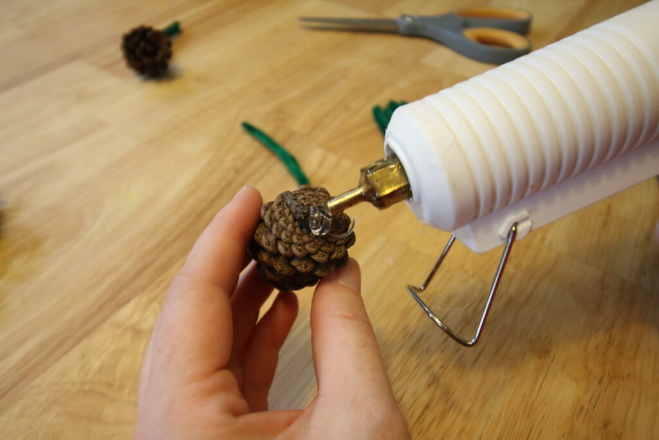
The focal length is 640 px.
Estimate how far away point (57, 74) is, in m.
0.47
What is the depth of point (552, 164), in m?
0.24
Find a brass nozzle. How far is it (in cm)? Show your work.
Location: (376, 186)
Edges: (329, 207), (405, 173)
Size in pixels = sqrt((405 - 329)^2 + (207 - 173)^2) = 83 px
Real size ≈ 3.1 cm
Depth = focal length * real size / size in pixels = 640 * 3.1 / 83 = 23.9 cm
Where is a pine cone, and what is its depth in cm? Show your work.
Location: (297, 240)
Edges: (276, 286), (324, 189)
Size in pixels = sqrt((324 - 276)^2 + (286 - 189)^2) = 108 px
Real size ≈ 4.3 cm
Depth = focal length * real size / size in pixels = 640 * 4.3 / 108 = 25.5 cm
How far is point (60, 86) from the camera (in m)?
0.46
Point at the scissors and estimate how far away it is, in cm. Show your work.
Location: (454, 29)
Edges: (299, 18), (524, 33)
Size in pixels = sqrt((524 - 299)^2 + (33 - 18)^2) = 225 px
Real size ≈ 16.8 cm
Depth = focal length * real size / size in pixels = 640 * 16.8 / 225 = 47.8 cm
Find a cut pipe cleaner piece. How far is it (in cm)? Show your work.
Location: (278, 153)
Edges: (242, 122), (308, 182)
Size in pixels = sqrt((308 - 242)^2 + (182 - 122)^2) = 89 px
Real size ≈ 5.5 cm
Depth = focal length * real size / size in pixels = 640 * 5.5 / 89 = 39.6 cm
